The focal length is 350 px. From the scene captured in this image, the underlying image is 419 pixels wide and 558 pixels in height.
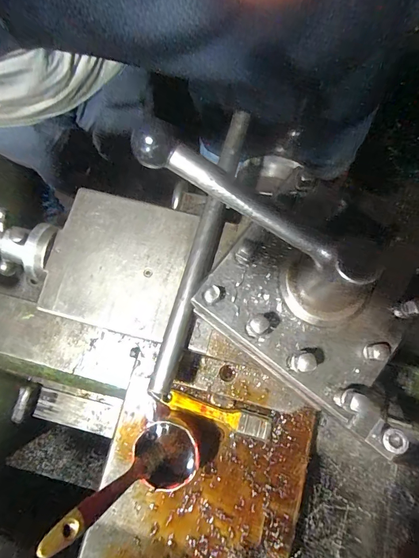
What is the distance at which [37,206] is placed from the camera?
124.6 cm

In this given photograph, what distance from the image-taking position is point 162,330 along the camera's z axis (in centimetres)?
34.4

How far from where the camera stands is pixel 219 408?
379 mm

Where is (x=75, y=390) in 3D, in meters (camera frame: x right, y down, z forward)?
(-0.192, 0.160, 0.496)

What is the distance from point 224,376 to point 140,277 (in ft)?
0.465

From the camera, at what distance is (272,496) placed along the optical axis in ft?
1.208

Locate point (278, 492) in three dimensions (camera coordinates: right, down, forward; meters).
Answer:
(0.073, 0.228, 0.369)

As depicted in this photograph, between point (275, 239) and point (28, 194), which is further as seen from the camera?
point (28, 194)

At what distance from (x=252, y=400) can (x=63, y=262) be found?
247mm

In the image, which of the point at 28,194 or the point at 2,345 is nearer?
the point at 2,345

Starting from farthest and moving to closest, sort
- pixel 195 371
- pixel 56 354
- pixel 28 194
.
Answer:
1. pixel 28 194
2. pixel 56 354
3. pixel 195 371

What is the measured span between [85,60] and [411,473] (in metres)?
0.817

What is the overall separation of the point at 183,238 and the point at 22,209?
1.025m

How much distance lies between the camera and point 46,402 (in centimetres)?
48.5

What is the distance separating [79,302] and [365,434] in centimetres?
27.8

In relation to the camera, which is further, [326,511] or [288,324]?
[326,511]

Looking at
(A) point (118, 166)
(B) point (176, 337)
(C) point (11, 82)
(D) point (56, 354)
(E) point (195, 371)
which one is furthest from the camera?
(A) point (118, 166)

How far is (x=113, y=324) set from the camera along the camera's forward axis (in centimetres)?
34.9

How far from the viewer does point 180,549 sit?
35.9 cm

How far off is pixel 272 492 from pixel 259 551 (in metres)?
0.057

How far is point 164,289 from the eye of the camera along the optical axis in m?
0.353

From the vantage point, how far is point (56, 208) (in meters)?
1.360

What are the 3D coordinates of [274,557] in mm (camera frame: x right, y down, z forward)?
(67, 286, 355)
